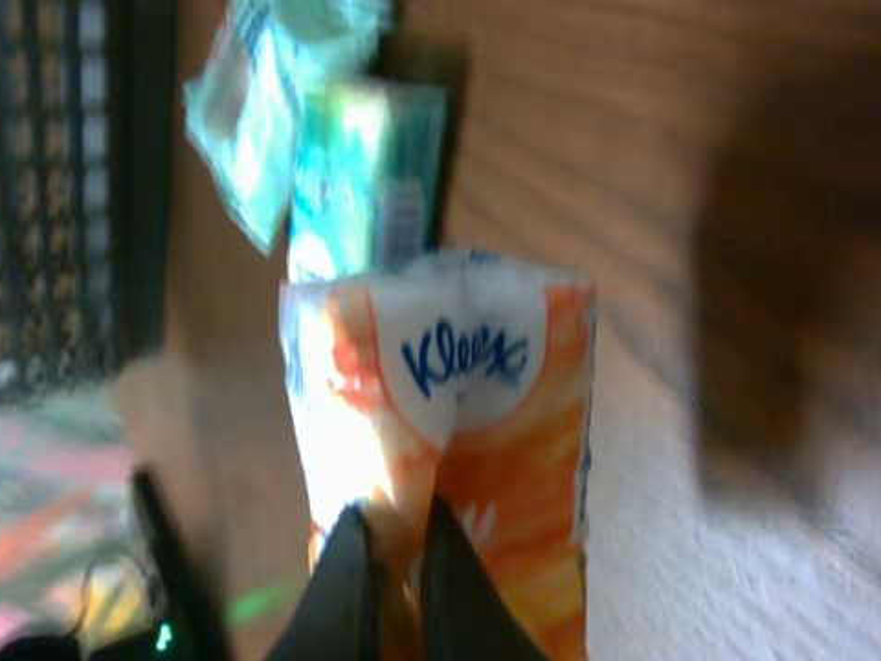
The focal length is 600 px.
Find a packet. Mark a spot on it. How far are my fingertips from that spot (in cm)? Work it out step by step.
Where the fingertips would meet: at (377, 546), depth ≈ 9.5 cm
Packet: at (439, 351), depth ≈ 8.2 cm
Ahead = object depth − fingertip depth = 8.2 − 9.5 = -1.3 cm
Right of the fingertips ≈ 0.9 cm
Down from the fingertips ≈ -3.2 cm
Total distance = √(ahead² + right² + down²) = √((-1.3)² + 0.9² + (-3.2)²) = 3.6 cm
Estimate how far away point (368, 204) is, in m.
0.176
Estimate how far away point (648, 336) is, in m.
0.135
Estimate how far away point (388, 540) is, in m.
0.082
